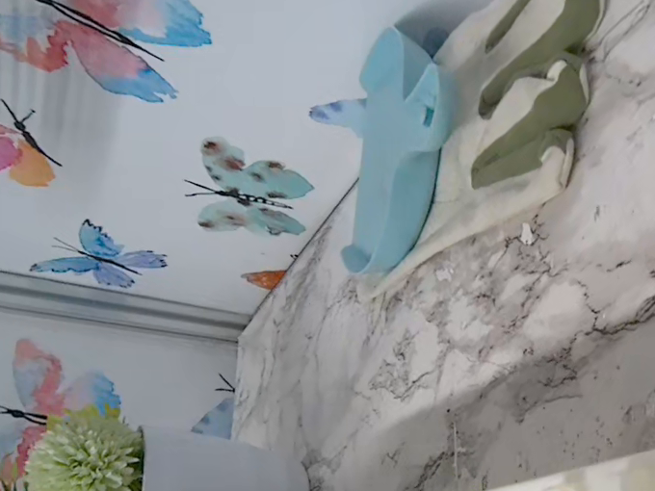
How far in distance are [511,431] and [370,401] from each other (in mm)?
177

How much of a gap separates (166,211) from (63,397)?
0.864ft

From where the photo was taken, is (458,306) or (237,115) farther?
(237,115)

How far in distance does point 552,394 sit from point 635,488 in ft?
0.511

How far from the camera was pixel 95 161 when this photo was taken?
66.0cm

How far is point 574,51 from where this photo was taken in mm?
301

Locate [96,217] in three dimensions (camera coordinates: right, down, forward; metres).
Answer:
(-0.197, -0.016, 0.740)

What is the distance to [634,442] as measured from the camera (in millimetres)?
213

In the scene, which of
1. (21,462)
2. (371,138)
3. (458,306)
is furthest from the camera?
(21,462)

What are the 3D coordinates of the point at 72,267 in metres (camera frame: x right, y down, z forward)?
(-0.248, 0.032, 0.836)

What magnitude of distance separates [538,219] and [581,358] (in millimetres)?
77

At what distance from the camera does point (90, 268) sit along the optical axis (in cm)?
83.3

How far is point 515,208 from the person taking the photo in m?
0.306

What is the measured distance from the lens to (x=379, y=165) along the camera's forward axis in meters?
0.484

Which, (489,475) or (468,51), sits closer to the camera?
(489,475)

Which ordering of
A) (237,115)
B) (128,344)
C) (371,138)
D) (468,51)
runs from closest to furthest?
(468,51) → (371,138) → (237,115) → (128,344)

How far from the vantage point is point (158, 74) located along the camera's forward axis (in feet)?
1.829

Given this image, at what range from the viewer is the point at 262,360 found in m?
0.745

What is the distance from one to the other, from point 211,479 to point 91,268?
38.5 cm

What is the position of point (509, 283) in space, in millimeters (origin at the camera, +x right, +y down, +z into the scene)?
(89, 16, 318)

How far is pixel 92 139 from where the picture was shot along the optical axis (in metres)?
0.635

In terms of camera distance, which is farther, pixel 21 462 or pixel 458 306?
pixel 21 462

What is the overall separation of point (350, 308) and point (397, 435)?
13.8 cm
